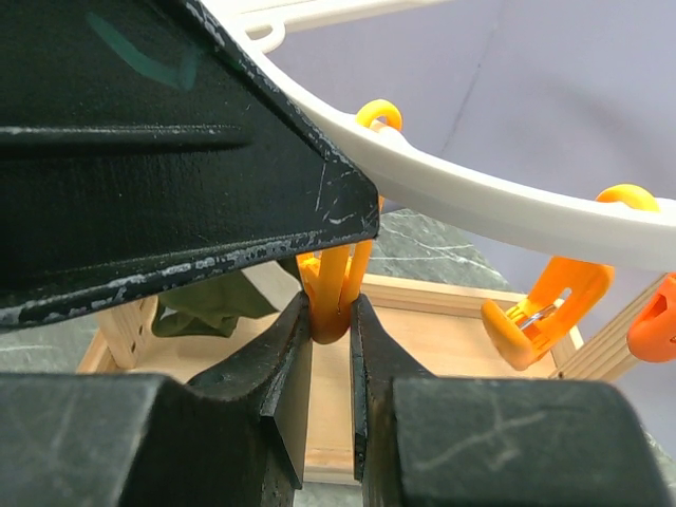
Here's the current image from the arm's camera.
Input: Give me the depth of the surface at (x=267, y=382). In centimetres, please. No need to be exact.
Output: About 7 cm.
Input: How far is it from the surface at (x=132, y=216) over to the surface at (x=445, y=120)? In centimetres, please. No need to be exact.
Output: roughly 67 cm
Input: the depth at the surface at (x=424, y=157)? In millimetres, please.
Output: Close to 88 mm.
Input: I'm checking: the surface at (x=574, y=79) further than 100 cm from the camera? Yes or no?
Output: No.
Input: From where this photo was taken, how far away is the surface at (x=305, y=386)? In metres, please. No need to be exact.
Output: Depth: 0.11 m.
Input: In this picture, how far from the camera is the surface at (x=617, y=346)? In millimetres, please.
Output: I'd say 433 mm.
